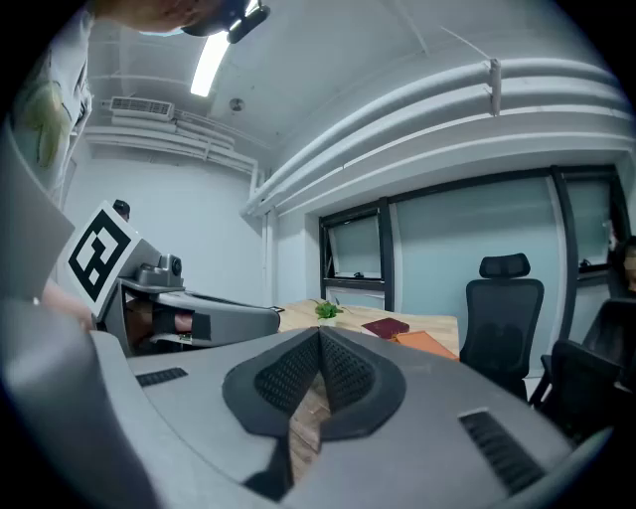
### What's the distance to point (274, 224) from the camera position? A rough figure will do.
2.3 m

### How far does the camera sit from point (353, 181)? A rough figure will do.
1.4 m

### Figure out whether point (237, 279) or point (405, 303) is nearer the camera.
Point (405, 303)

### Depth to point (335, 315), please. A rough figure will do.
0.8 m

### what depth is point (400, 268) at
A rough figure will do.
1.4 m

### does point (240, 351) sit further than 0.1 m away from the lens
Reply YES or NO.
NO

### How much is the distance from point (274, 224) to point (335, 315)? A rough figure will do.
1.9 m

